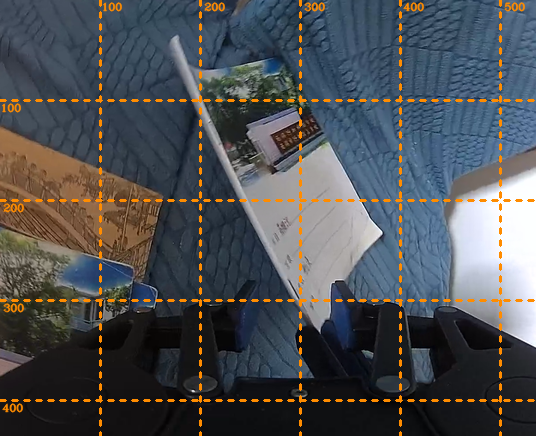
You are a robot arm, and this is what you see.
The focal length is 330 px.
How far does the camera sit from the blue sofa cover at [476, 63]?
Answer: It's about 24.5 centimeters away.
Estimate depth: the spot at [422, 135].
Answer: About 35.3 centimeters.
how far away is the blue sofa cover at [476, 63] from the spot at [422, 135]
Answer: Looks like 12.1 centimeters.
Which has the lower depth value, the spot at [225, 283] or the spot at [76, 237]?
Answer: The spot at [76, 237], by the look of it.
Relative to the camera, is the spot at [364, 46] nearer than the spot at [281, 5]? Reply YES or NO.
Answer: NO
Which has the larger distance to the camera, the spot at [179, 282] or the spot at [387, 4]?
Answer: I'd go with the spot at [387, 4].
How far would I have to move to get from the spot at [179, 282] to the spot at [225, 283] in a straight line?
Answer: About 3.2 centimeters.
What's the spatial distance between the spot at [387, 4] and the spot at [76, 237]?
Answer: Best guess: 28.8 centimeters.
